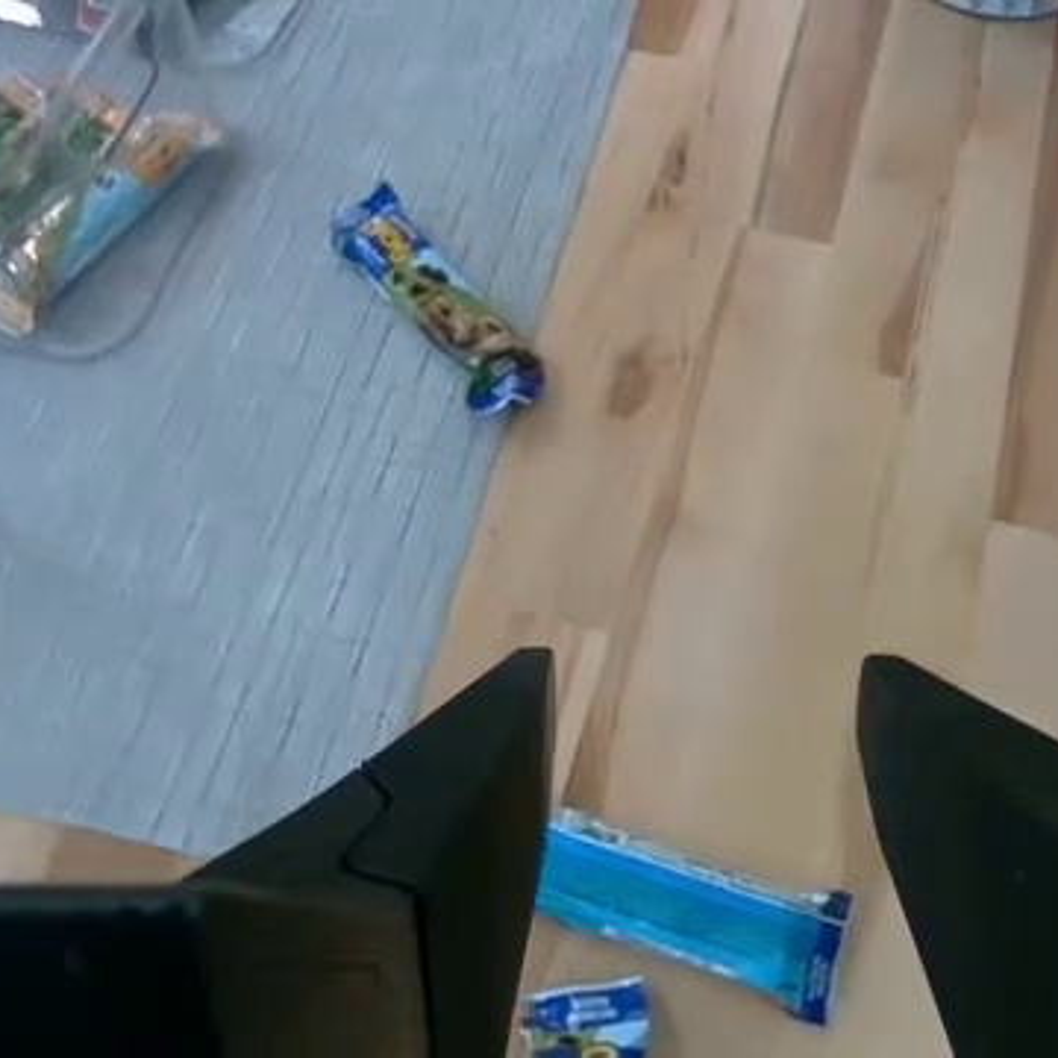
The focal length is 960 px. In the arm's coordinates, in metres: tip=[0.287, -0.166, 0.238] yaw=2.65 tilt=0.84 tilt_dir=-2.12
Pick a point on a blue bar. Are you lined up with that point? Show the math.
Blue bar: at (689, 912)
Where the gripper would land, going straight down: (628, 924)
Error right in the picture ≈ 0.020 m
Error up in the picture ≈ 0.003 m
Picture right, in the arm's axes = (cos(yaw), sin(yaw)) = (cos(2.65), sin(2.65)) = (-0.882, 0.472)
Picture up, in the arm's axes = (-sin(yaw), cos(yaw)) = (-0.472, -0.882)
Move = error right × picture right + error up × picture up = 0.020 × (-0.882, 0.472) + 0.003 × (-0.472, -0.882) = (-0.019, 0.007) m
Target = tip + move = (0.287, -0.166) + (-0.019, 0.007) = (0.268, -0.159) m
Distance to move = √((-0.019)² + 0.007²) = 0.02025 m
Lined up (within 0.02 m)? 0.02025 ≥ 0.02, so no
